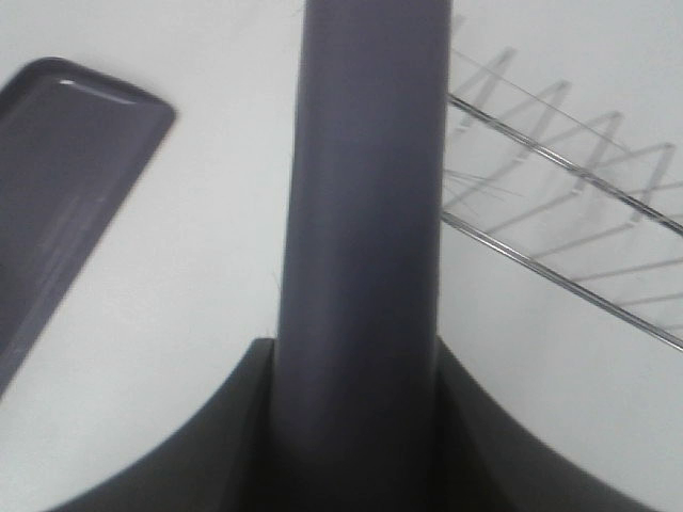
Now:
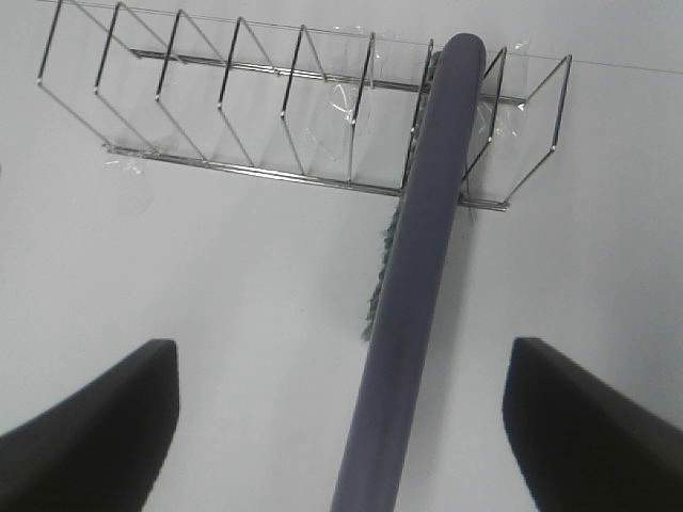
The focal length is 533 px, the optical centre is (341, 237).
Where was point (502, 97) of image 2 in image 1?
out of view
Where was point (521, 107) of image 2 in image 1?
out of view
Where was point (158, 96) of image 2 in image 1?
hidden
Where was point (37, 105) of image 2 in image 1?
[276, 89]
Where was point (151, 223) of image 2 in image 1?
hidden
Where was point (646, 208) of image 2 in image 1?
out of view
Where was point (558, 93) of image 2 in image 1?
out of view
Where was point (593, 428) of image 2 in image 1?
on the gripper
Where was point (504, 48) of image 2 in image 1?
out of view
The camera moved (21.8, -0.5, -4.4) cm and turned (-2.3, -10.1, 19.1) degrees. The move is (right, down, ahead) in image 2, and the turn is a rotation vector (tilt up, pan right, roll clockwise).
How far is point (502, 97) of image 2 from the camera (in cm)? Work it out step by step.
In image 1: out of view, so can't triangulate
Depth: about 39.6 cm
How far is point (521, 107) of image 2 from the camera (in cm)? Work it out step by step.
In image 1: out of view, so can't triangulate
Depth: about 39.5 cm
